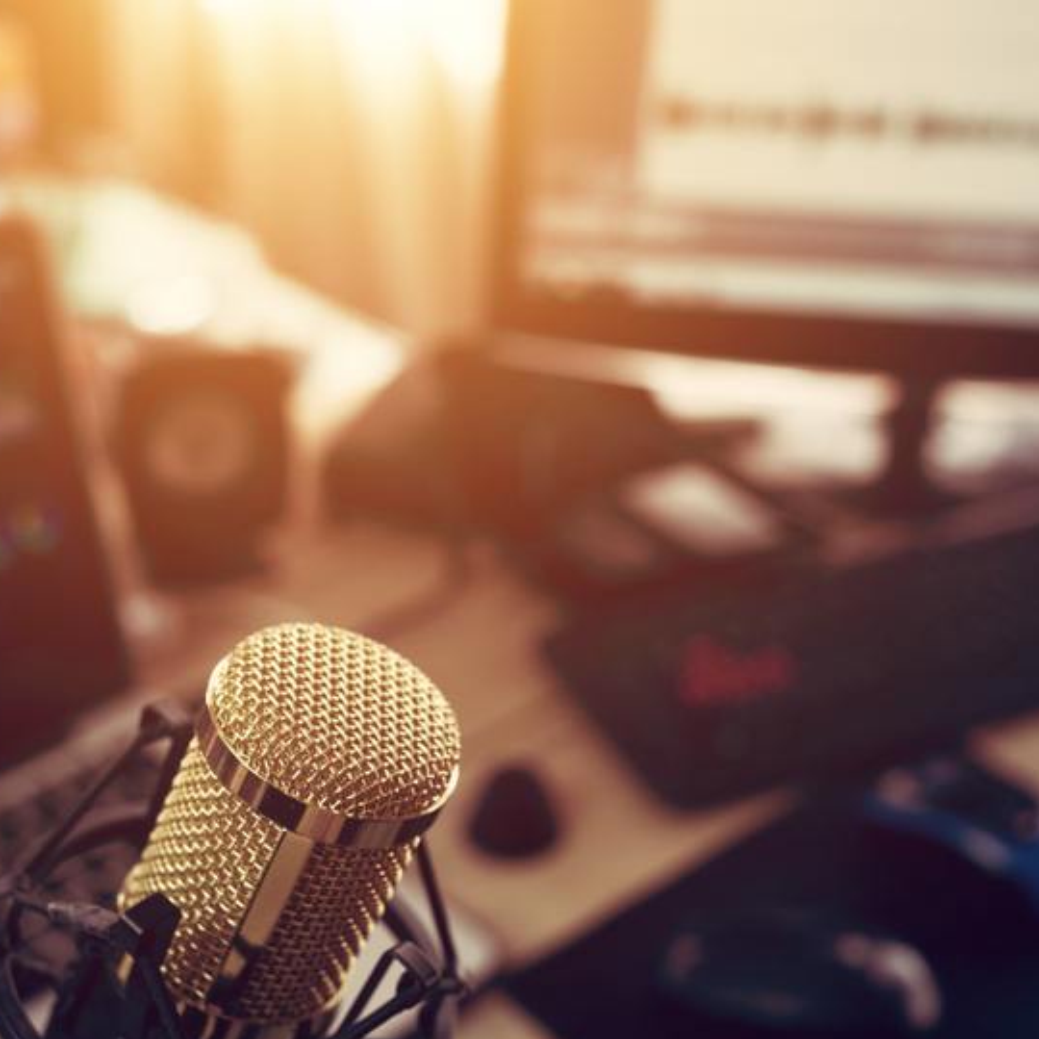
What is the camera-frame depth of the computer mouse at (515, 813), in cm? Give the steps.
Opposite edges: (515, 762), (515, 863)
Actual size parallel to the image plane ~ 5.4 cm
Size in the image = 863 - 762 = 101 px
Focal length ~ 1480 px
Depth = focal length * actual size / size in the image = 1480 * 5.4 / 101 = 79.1 cm
